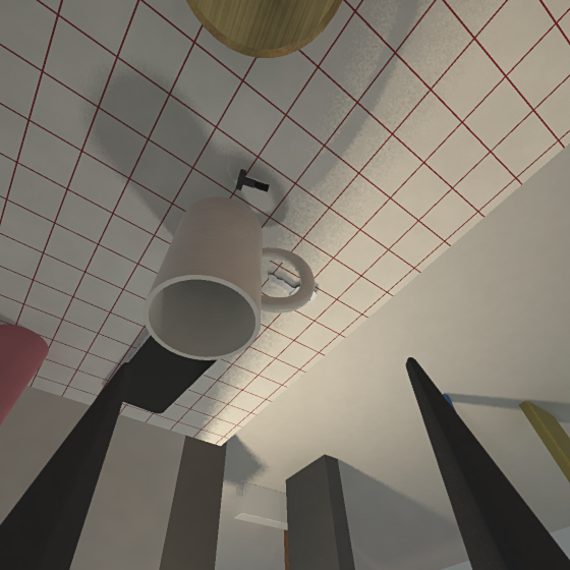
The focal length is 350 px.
Input: Relative to the camera, is the key at (288,286) nearer than the mug at (211,306)? Return a boolean.
Output: False
Input: Relative to the camera, is the bolt at (249,182) nearer than the phone at (161,376)? Return a boolean.
Output: True
Input: Relative to the camera, is the surface at (477,185) nearer than the surface at (79,84)? Return a boolean.
Output: False
